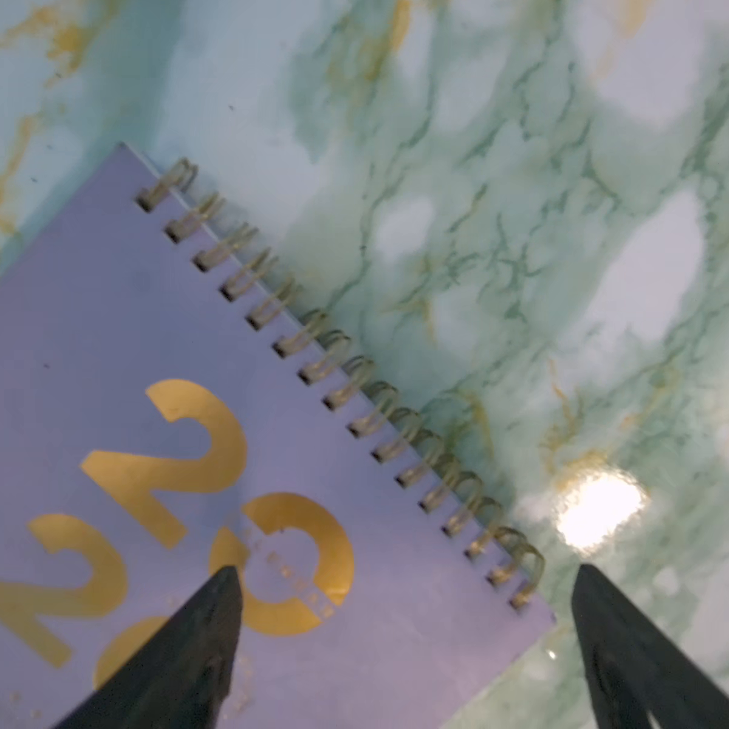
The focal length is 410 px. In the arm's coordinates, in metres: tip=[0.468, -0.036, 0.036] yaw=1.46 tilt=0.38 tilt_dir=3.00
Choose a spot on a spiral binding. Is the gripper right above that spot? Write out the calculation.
Spiral binding: at (403, 418)
Going straight down, the gripper lands at: (397, 545)
Error right in the image ≈ 0.002 m
Error up in the image ≈ 0.032 m
Image right, in the arm's axes = (cos(yaw), sin(yaw)) = (cos(1.46), sin(1.46)) = (0.111, 0.994)
Image up, in the arm's axes = (-sin(yaw), cos(yaw)) = (-0.994, 0.111)
Move = error right * image right + error up * image up = 0.002 * (0.111, 0.994) + 0.032 * (-0.994, 0.111) = (-0.032, 0.006) m
Goal = tip + move = (0.468, -0.036) + (-0.032, 0.006) = (0.436, -0.030) m
Distance to move = sqrt((-0.032)^2 + 0.006^2) = 0.033 m
Lined up (within 0.02 m)? 0.033 >= 0.02, so no
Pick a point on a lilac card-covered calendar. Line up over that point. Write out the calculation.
Lilac card-covered calendar: at (132, 434)
Going straight down, the gripper lands at: (397, 545)
Error right in the image ≈ -0.072 m
Error up in the image ≈ 0.029 m
Image right, in the arm's axes = (cos(yaw), sin(yaw)) = (cos(1.46), sin(1.46)) = (0.111, 0.994)
Image up, in the arm's axes = (-sin(yaw), cos(yaw)) = (-0.994, 0.111)
Move = error right * image right + error up * image up = -0.072 * (0.111, 0.994) + 0.029 * (-0.994, 0.111) = (-0.037, -0.068) m
Goal = tip + move = (0.468, -0.036) + (-0.037, -0.068) = (0.431, -0.104) m
Distance to move = sqrt((-0.037)^2 + (-0.068)^2) = 0.077 m
Lined up before moving (within 0.02 m)? 0.077 >= 0.02, so no
